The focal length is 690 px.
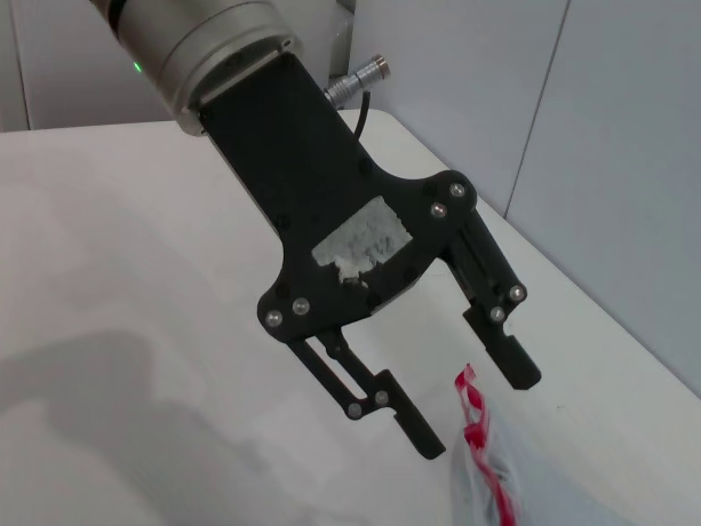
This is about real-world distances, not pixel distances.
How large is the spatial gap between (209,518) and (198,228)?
28.5cm

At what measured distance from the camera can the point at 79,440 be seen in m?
0.410

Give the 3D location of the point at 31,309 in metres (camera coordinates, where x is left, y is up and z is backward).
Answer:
(0.226, -0.033, -0.495)

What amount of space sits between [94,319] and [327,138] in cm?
31.0

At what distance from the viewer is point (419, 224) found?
0.814 feet

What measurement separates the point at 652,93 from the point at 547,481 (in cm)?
28.1

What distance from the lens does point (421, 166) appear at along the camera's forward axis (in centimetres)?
74.8

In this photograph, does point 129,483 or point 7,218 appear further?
point 7,218

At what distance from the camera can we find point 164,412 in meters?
0.434

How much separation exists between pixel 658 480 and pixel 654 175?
0.214m

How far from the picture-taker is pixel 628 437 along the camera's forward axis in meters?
0.465

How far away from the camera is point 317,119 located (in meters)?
0.252

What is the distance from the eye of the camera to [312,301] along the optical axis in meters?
0.247

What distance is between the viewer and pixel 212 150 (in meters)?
0.721

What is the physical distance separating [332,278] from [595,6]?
39.6 centimetres

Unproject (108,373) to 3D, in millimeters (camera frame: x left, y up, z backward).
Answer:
(158, -72, -455)

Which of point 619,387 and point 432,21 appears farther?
point 432,21

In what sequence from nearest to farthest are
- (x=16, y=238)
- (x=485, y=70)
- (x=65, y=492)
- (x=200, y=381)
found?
1. (x=65, y=492)
2. (x=200, y=381)
3. (x=16, y=238)
4. (x=485, y=70)

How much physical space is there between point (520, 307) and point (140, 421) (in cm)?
30.8

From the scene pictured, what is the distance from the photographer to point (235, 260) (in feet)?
1.874

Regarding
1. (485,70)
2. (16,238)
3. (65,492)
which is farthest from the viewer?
(485,70)

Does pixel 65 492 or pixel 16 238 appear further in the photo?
pixel 16 238

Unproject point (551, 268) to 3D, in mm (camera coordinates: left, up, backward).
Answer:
(-179, -5, -618)
